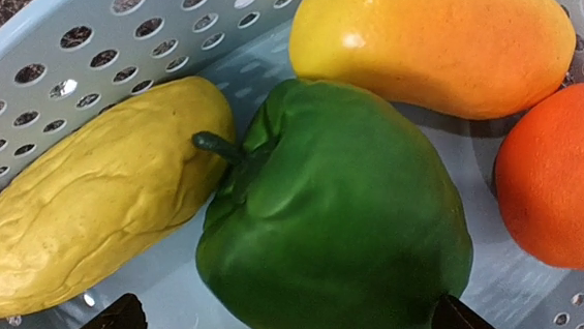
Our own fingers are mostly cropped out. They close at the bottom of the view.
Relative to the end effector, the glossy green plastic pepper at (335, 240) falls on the right.
